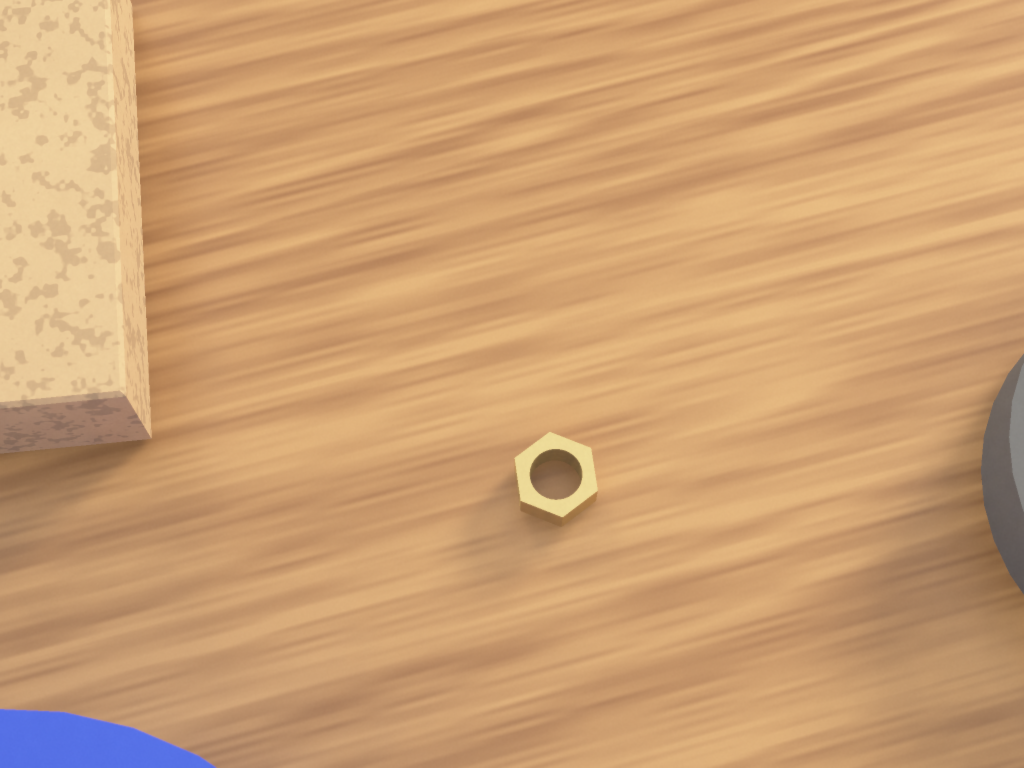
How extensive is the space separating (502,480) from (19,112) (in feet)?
0.331

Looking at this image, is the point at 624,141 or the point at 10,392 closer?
the point at 10,392

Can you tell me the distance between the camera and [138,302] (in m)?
0.321

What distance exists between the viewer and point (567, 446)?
31.4 centimetres

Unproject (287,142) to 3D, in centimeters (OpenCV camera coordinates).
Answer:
(-4.0, -4.3, 33.9)

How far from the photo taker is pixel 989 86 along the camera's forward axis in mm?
343

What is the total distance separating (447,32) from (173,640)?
12.1 cm

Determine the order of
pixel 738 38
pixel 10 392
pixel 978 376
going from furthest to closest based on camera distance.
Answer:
1. pixel 738 38
2. pixel 978 376
3. pixel 10 392

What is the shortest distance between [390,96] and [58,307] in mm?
75

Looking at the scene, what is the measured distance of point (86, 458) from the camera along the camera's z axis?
0.320 meters

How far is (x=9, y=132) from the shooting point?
1.027ft

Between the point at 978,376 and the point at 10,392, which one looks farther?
the point at 978,376

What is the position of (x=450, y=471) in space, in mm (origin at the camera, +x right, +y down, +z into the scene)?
(-10, 15, 320)

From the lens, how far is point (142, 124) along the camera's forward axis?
340 millimetres

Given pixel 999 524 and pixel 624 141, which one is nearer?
pixel 999 524

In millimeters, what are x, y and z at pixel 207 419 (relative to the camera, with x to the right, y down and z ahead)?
(-52, 6, 323)

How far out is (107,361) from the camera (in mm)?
300

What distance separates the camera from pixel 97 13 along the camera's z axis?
1.050 ft

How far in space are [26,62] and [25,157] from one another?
18 millimetres

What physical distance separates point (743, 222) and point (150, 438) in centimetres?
11.0

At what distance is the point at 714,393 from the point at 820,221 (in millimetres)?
38

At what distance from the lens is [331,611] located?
1.024ft

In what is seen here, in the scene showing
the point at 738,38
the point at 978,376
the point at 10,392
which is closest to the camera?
the point at 10,392
